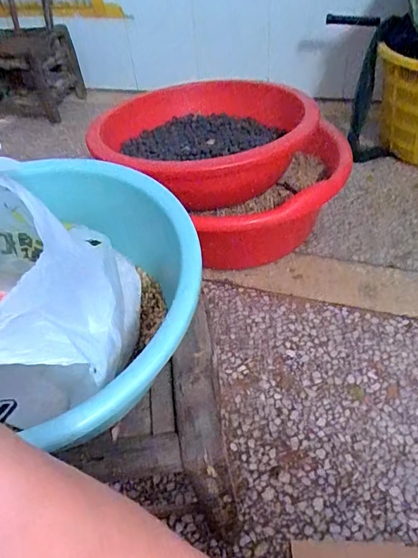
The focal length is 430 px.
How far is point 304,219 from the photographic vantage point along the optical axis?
96.6 cm

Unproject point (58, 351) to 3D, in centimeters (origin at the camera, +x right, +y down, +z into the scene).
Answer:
(-12.7, 6.1, 36.0)

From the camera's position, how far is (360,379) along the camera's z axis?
0.81m

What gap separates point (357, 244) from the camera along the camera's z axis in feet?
3.54

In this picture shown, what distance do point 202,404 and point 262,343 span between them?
42.4 centimetres

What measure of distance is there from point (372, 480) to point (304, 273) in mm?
483

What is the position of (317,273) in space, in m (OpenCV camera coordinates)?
(0.261, -0.012, 1.035)

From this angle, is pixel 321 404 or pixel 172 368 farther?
pixel 321 404

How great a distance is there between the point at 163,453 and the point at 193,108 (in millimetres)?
978

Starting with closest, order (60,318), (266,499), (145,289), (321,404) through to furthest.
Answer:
(60,318)
(145,289)
(266,499)
(321,404)

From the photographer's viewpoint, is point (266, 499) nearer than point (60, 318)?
No

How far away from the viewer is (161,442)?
0.46m

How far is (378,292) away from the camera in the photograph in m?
0.98

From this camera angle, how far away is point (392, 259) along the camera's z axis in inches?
40.77

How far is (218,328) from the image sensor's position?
0.93 meters

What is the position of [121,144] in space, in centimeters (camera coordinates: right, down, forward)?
(-21.5, -32.8, 104.8)

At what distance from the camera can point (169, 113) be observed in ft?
3.60

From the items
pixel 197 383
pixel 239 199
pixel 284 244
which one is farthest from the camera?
pixel 284 244

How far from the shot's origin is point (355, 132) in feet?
4.46

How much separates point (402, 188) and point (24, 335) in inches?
46.15

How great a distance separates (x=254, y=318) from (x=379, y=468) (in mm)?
373

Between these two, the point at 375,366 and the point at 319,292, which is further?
the point at 319,292

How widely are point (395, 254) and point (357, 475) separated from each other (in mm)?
557
